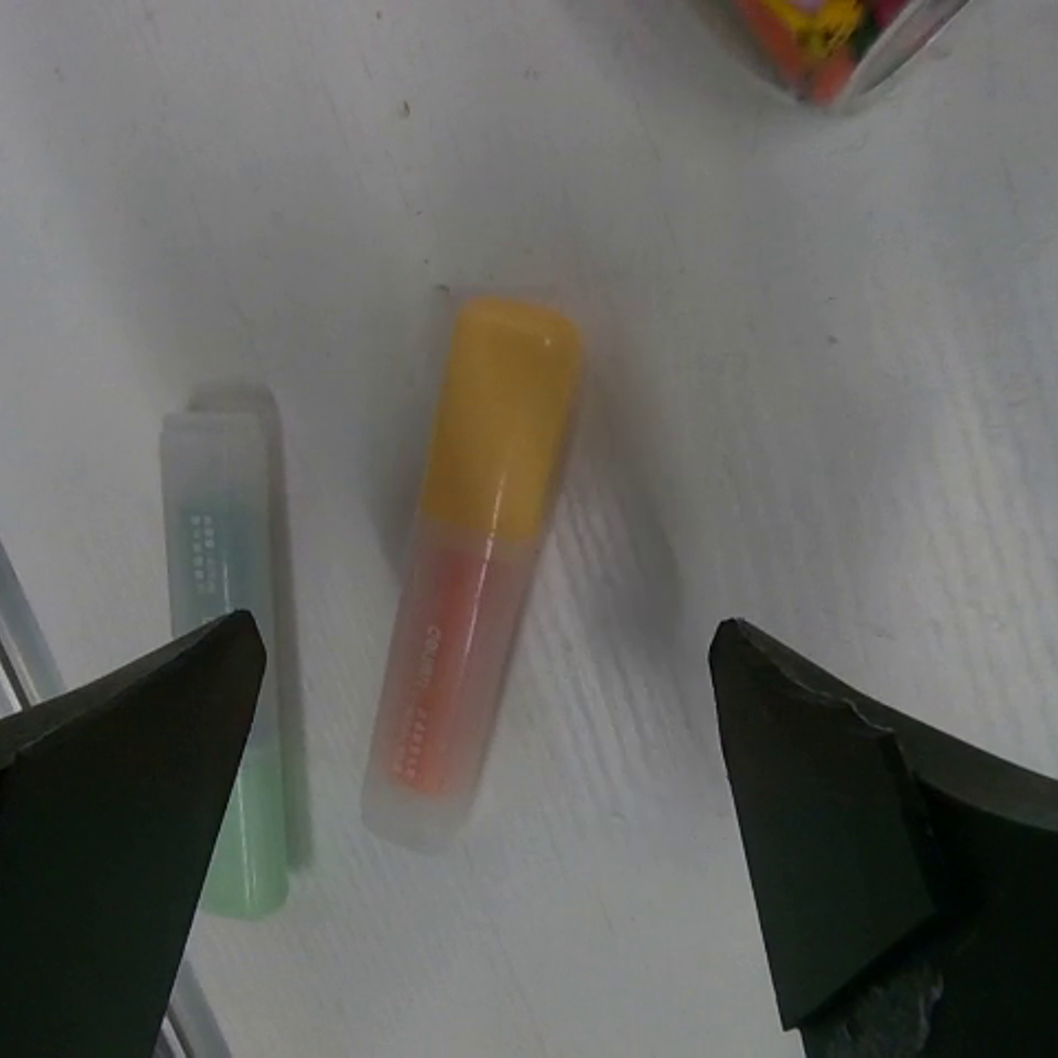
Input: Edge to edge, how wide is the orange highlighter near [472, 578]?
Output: about 2.3 cm
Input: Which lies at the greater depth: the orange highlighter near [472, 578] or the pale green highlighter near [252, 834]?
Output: the pale green highlighter
